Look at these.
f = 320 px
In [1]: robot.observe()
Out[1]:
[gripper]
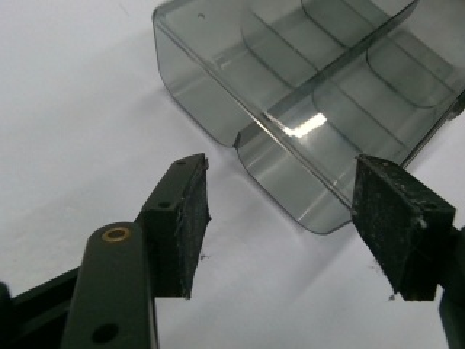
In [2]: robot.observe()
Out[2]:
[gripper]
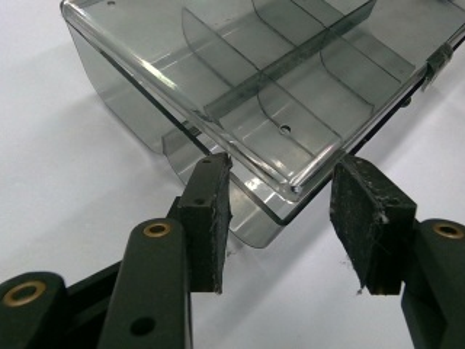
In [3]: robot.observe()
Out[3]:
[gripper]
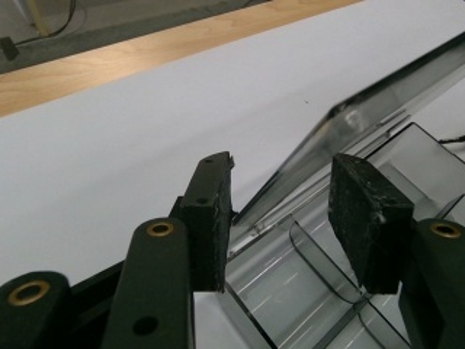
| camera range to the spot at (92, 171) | 22.9 cm |
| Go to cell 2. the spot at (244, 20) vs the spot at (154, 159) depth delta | 4.6 cm |
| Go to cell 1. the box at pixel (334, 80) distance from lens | 19.7 cm |
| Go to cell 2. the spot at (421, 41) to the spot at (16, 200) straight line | 23.9 cm |
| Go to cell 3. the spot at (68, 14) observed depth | 137.4 cm |
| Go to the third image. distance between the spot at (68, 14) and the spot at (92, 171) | 145.9 cm |
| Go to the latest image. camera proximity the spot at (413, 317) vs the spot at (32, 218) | the spot at (413, 317) |
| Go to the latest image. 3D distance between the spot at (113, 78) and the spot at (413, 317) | 30.7 cm |
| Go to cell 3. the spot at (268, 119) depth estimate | 27.2 cm |
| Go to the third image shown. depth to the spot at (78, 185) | 22.2 cm |
